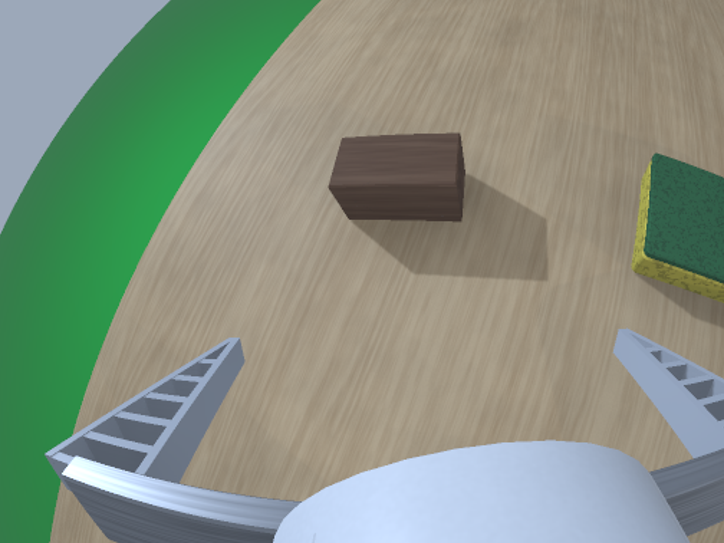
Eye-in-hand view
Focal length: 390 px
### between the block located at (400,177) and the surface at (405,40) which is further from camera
The surface at (405,40).

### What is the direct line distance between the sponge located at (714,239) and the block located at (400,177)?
7.4 inches.

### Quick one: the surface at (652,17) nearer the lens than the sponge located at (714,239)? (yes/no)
No.

